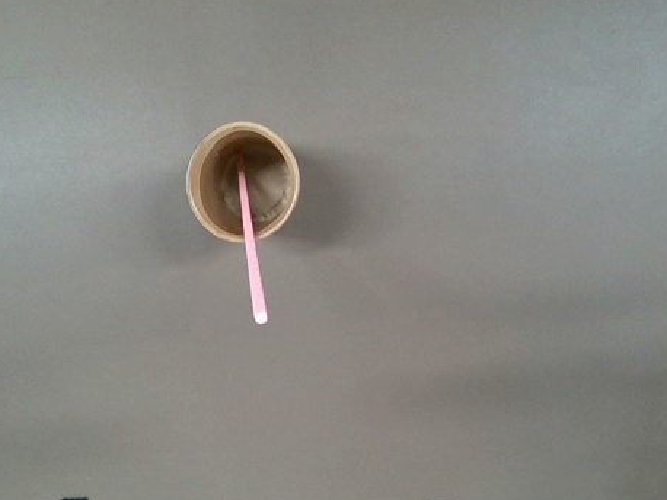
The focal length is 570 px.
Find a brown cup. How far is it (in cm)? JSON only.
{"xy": [271, 168], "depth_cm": 50.8}
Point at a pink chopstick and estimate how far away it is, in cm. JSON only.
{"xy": [242, 181], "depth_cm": 45.9}
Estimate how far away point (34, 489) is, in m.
0.585
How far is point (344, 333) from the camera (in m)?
0.546
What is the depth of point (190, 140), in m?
0.513
